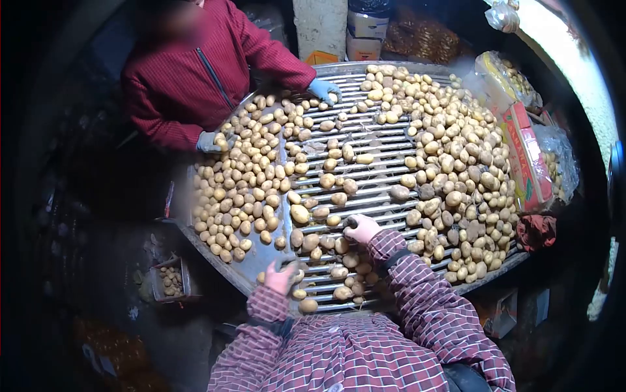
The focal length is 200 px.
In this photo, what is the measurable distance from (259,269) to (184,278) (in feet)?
1.547

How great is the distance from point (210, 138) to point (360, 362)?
29.96 inches

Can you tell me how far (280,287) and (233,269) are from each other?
259mm

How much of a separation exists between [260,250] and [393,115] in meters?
0.672

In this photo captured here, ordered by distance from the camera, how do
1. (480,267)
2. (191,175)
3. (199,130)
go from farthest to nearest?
(191,175) → (199,130) → (480,267)

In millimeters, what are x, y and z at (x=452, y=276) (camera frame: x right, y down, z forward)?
(410, 259, 478)

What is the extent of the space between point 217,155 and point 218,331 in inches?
27.29

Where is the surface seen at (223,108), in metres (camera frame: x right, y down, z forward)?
(-0.362, -0.314, 0.647)

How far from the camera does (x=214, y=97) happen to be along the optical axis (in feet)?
1.869

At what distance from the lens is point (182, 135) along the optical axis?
0.565 meters

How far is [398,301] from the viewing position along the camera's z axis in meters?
0.354

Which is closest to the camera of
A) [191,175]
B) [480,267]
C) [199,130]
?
[480,267]

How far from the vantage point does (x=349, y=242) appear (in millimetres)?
570

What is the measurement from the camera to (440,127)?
58.0cm

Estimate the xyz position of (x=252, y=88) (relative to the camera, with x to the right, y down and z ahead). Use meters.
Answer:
(-0.305, -0.468, 0.786)

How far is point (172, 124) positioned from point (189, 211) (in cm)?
32.8

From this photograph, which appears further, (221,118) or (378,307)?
(221,118)

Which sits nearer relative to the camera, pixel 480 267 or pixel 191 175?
pixel 480 267

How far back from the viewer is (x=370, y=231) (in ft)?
1.575

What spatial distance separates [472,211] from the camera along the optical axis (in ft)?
1.647

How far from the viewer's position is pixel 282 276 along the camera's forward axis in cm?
42.4

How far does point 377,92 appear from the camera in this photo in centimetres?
71.7
